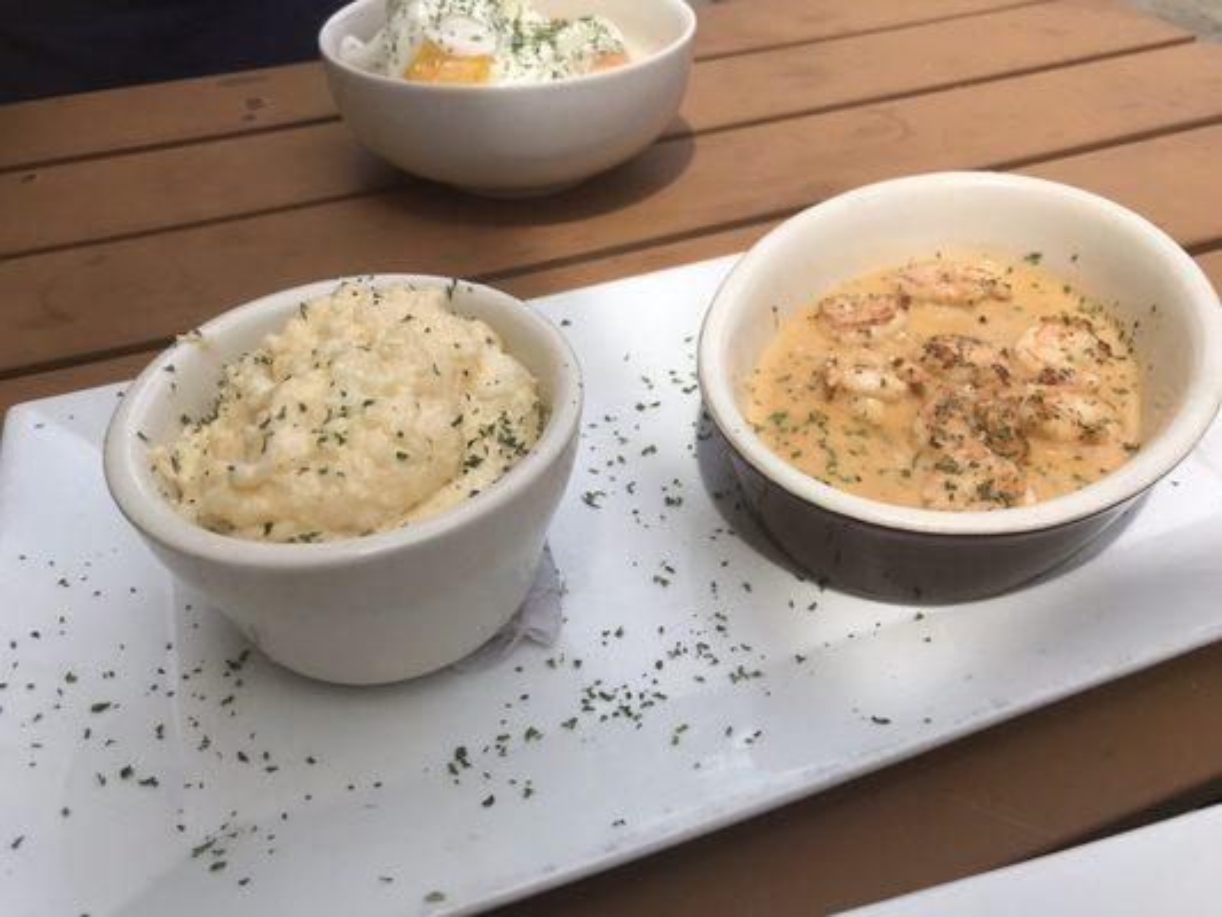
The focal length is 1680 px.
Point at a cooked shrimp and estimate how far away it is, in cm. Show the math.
Location: (952, 283)
Edges: (899, 280), (1007, 285)
Apparent span = √((1007 − 899)² + (285 − 280)²) = 108 px
Physical span ≈ 3.3 cm
Depth = focal length × physical span ÷ apparent span = 1680 × 3.3 ÷ 108 = 51.3 cm
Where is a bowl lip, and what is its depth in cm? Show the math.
Location: (342, 549)
Edges: (108, 484), (581, 402)
Apparent span = √((581 − 108)² + (484 − 402)²) = 480 px
Physical span ≈ 11.1 cm
Depth = focal length × physical span ÷ apparent span = 1680 × 11.1 ÷ 480 = 38.9 cm
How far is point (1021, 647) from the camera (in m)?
0.415
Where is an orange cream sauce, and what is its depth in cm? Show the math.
Location: (948, 388)
Edges: (746, 388), (1136, 383)
Apparent span = √((1136 − 746)² + (388 − 383)²) = 390 px
Physical span ≈ 11.0 cm
Depth = focal length × physical span ÷ apparent span = 1680 × 11.0 ÷ 390 = 47.4 cm
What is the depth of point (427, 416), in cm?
40.0
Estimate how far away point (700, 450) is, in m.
0.483
